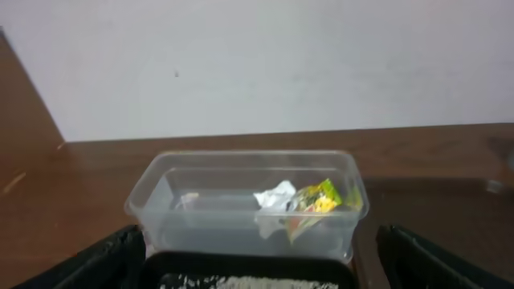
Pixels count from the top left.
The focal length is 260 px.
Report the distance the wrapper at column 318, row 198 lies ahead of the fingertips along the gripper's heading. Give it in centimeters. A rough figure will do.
26 centimeters or so.
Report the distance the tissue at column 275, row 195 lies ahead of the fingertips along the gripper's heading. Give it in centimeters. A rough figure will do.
29 centimeters or so.
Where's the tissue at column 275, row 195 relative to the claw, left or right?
Hmm, right.
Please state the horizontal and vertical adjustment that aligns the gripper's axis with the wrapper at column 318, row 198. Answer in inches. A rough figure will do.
Move the gripper 4 inches to the right and 7 inches down.
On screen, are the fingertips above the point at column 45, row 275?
Yes.
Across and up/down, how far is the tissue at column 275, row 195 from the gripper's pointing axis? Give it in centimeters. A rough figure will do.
The alignment correction needed for the tissue at column 275, row 195 in gripper coordinates is 3 centimeters to the right and 20 centimeters down.
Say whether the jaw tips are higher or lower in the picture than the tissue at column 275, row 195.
The jaw tips are lower in the picture.
